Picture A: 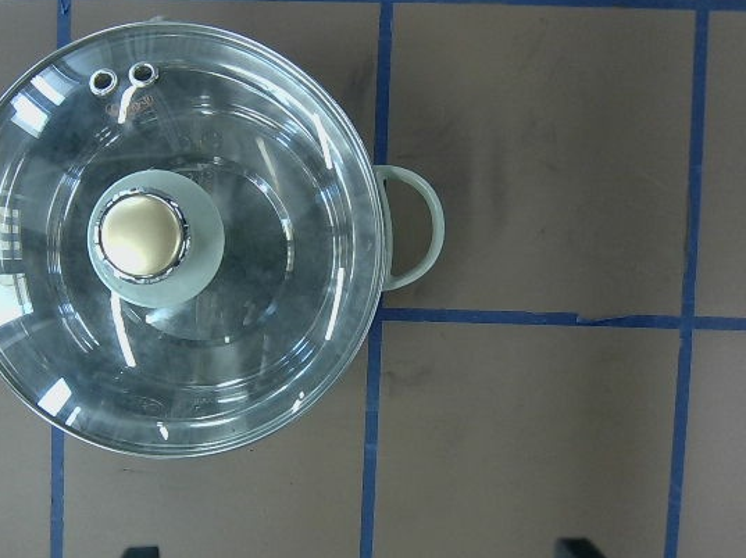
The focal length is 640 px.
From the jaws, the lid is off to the left as seen in the photo.
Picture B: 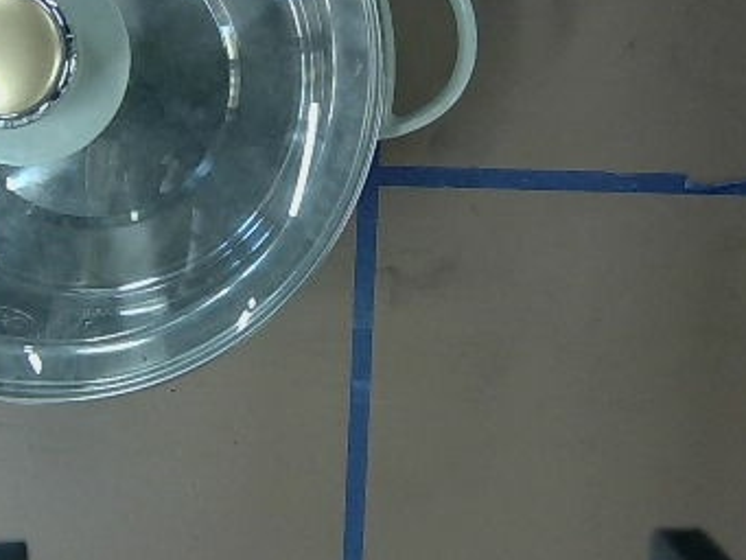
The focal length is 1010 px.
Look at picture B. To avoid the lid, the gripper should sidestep right.
